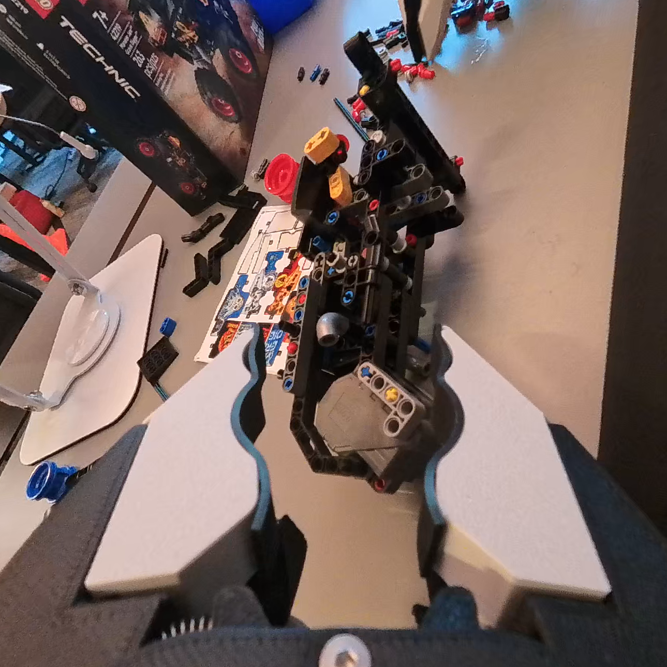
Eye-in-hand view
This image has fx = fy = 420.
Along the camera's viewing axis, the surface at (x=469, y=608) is 5.3 cm out.
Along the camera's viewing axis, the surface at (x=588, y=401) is 15.7 cm out.
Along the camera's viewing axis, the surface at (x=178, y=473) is 7.8 cm out.
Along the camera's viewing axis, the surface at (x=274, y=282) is 31.3 cm out.
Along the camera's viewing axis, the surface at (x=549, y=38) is 27.7 cm out.
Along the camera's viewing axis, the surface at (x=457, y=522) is 6.6 cm out.
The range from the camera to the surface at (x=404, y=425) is 13.7 cm.
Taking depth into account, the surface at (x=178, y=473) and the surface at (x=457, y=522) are 5.2 cm apart.
